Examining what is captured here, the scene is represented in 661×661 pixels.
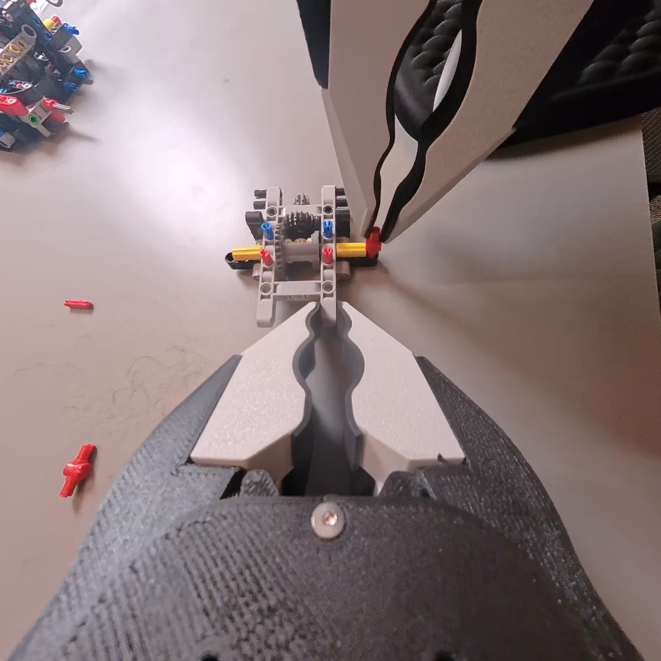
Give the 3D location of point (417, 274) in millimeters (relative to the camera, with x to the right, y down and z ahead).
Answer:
(50, -32, 158)

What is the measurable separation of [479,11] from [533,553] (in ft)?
0.39

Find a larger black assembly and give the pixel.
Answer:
(32, 79)

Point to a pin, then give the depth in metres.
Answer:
[77, 303], 0.168 metres

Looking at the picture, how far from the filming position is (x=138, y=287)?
173 millimetres

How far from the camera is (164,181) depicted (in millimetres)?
196

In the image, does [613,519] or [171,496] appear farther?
[613,519]

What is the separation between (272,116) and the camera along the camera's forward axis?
0.20 metres

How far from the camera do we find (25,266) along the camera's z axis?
18.5 cm

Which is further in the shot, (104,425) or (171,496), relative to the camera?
(104,425)

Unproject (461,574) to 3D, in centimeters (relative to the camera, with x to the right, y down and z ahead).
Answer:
(2.1, 3.9, 4.4)

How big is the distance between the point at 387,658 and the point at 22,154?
357 millimetres

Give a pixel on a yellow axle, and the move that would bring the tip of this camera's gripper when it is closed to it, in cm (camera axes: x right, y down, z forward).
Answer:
(348, 249), offset (1.0, -3.0, -0.3)

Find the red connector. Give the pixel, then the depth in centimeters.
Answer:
(373, 244), 14.2 centimeters

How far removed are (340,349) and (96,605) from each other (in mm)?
120

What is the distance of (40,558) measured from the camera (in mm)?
134

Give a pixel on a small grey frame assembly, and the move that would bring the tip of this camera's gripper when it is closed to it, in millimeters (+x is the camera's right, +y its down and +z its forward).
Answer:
(297, 250), offset (-17, -28, -7)

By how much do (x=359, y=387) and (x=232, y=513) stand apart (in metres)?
0.04

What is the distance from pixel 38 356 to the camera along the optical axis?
0.17 m

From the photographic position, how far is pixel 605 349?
137 millimetres

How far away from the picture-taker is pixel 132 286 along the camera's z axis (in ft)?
0.57

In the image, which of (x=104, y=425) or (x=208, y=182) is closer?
(x=104, y=425)
